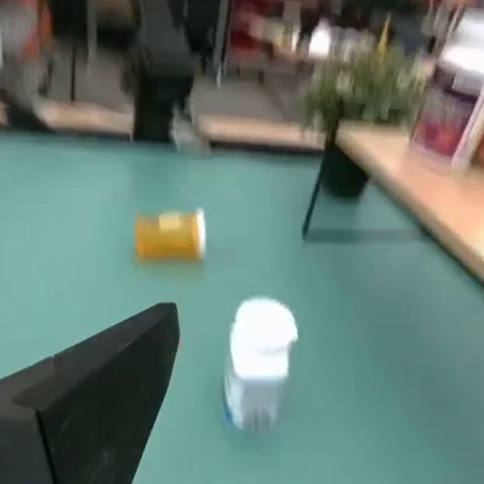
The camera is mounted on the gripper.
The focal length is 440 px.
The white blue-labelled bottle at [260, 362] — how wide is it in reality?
Probably around 1.6in.
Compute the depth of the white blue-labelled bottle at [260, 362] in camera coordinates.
10.9in from the camera.
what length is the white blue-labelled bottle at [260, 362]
Around 3.7in long.
